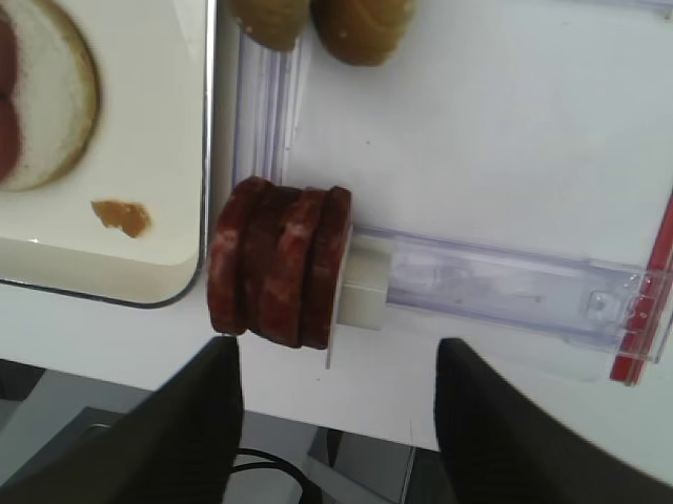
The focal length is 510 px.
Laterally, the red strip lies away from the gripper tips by 12.5 centimeters to the right.
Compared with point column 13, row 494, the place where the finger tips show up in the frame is higher.
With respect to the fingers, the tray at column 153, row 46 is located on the left.
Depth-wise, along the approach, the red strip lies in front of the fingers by 8.7 centimeters.
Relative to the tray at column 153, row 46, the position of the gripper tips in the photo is lower.
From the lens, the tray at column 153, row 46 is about 20.9 centimeters away.
